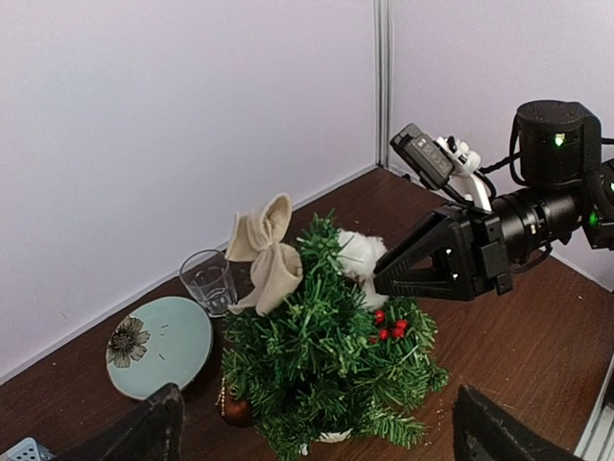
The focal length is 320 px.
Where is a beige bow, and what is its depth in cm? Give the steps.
Position in the image: (265, 249)
Opposite edges: (260, 211), (268, 312)
Size in pixels = √((268 - 260)² + (312 - 211)²) = 101 px
Actual size ≈ 7.4 cm
Distance = focal length × actual size / size in pixels = 320 × 7.4 / 101 = 23.4 cm
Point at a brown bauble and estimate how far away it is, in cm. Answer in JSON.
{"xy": [234, 411], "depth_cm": 24.9}
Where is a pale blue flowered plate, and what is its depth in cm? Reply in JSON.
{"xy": [158, 346], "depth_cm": 46.9}
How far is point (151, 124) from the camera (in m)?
0.471
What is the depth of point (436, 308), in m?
0.494
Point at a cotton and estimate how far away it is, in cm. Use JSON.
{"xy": [363, 254], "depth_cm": 25.3}
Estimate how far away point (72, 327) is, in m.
0.512
